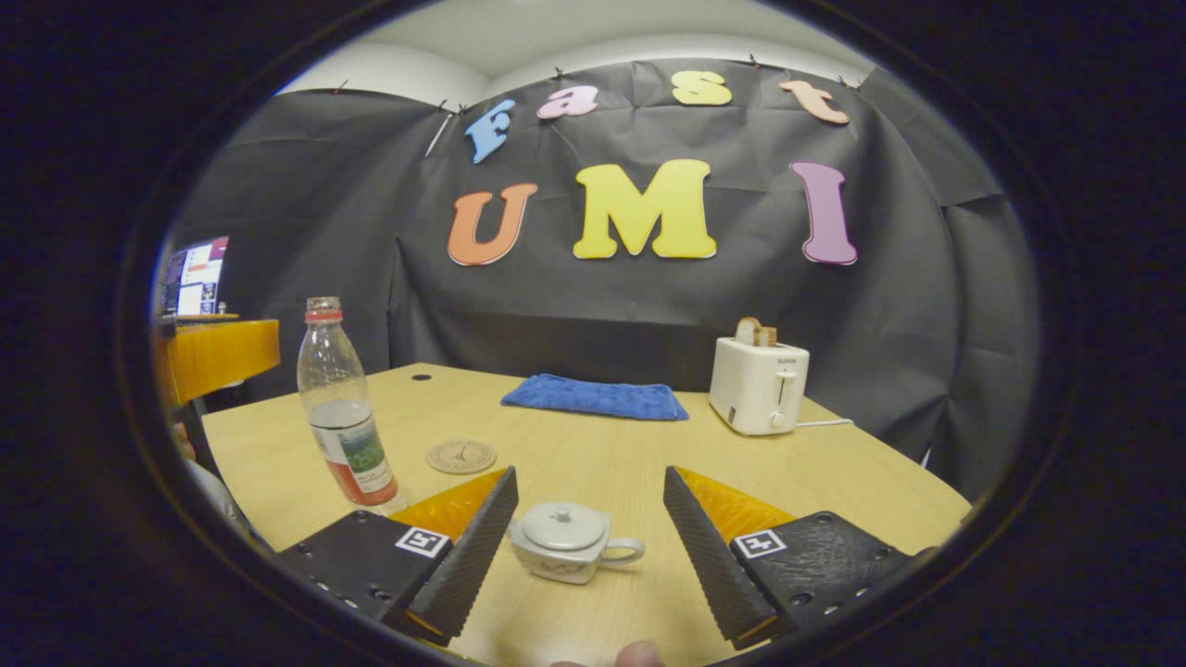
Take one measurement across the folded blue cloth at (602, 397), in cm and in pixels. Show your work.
Actual size ≈ 35.2 cm
Edges: (515, 389), (681, 405)
Size in the image = √((681 − 515)² + (405 − 389)²) = 167 px
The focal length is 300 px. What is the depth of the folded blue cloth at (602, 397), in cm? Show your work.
Distance from the camera = focal length × actual size ÷ size in the image = 300 × 35.2 ÷ 167 = 63.2 cm
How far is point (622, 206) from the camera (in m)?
0.686
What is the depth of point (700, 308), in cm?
64.1
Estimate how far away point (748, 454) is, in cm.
36.4
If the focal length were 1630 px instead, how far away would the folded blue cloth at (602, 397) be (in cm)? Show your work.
Distance from the camera = focal length × actual size ÷ size in the image = 1630 × 35.2 ÷ 167 = 343.6 cm
